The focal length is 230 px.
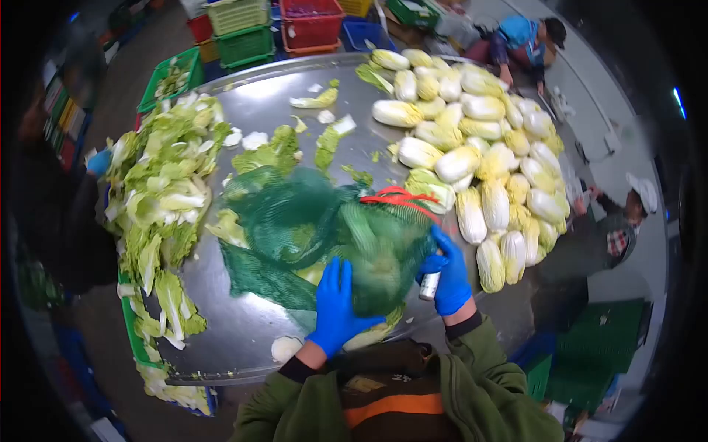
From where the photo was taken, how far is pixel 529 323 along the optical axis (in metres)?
1.533

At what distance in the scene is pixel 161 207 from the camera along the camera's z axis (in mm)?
533

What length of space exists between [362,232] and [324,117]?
53.3 cm

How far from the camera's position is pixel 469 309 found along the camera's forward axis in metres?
0.319

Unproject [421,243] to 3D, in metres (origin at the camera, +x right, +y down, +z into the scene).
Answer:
(0.107, 0.047, 0.340)

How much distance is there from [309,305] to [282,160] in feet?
1.445

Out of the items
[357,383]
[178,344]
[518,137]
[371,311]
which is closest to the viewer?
[357,383]

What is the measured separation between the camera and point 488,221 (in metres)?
0.637

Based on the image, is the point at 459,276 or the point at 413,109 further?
the point at 413,109

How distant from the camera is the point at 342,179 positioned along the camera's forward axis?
694 millimetres

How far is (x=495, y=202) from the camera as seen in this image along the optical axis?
614 millimetres

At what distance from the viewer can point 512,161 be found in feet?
2.197

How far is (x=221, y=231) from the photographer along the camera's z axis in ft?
1.822

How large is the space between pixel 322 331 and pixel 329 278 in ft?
0.358

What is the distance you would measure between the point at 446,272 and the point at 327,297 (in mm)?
234

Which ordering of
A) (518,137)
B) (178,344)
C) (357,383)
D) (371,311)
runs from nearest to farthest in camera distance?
(357,383), (371,311), (178,344), (518,137)

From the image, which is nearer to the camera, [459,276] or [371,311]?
[459,276]

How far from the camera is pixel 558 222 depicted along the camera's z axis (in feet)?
1.865

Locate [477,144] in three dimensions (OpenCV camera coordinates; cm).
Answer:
(44.4, -24.5, 68.8)

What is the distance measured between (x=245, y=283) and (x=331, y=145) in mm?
495

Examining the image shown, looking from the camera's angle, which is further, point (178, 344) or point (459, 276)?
point (178, 344)

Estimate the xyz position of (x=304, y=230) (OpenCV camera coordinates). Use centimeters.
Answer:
(-12.6, 4.3, 59.1)

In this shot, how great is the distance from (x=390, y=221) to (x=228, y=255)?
44.9 centimetres
